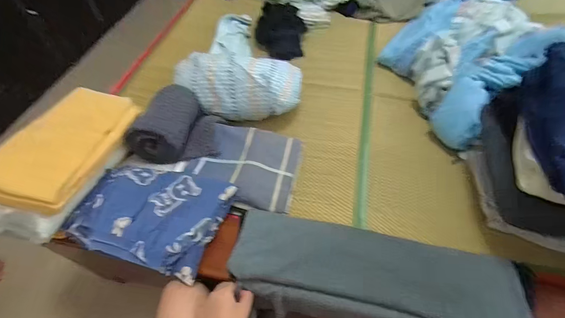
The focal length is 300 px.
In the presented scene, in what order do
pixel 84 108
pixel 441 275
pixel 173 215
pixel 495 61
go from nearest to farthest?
pixel 441 275
pixel 173 215
pixel 84 108
pixel 495 61

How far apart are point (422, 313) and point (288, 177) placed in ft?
1.16

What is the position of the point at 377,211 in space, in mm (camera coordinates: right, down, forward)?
(205, 114, 638)

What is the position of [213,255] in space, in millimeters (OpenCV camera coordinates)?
(-130, 181, 560)

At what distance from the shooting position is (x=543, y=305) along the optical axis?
31.69 inches

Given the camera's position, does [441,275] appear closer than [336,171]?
Yes

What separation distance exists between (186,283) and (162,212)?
145mm

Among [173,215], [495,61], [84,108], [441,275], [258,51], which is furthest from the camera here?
[258,51]

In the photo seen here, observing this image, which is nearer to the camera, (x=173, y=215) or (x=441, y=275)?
(x=441, y=275)

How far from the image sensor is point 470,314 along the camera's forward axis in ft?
1.56

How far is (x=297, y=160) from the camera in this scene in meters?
0.70

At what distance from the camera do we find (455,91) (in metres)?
0.71

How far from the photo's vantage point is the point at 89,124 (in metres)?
0.63

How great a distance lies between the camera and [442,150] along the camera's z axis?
0.73 metres

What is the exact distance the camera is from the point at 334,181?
695 mm

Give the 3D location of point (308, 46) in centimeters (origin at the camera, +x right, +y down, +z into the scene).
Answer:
(8.5, -37.2, 97.9)

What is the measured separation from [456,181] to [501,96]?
21.2 centimetres

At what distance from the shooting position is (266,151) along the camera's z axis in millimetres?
679

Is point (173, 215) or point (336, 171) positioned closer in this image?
point (173, 215)

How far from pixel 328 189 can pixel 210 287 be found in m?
0.32

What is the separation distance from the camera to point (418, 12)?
3.418 ft

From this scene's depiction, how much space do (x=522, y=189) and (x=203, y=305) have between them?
54.9 cm

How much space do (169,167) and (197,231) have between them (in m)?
0.23
